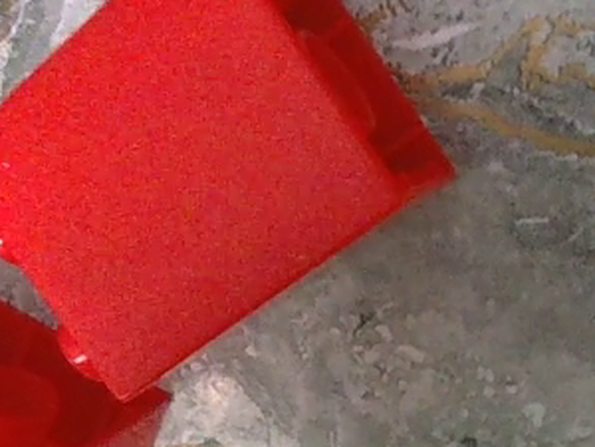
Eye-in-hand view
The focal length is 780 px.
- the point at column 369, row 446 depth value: 108 mm
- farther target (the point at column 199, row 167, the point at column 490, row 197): the point at column 490, row 197
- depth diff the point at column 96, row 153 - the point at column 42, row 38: -38 mm
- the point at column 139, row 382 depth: 83 mm
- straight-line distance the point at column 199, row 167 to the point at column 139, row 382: 24 mm
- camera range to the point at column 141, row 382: 83 mm
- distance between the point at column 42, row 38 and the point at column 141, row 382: 58 mm
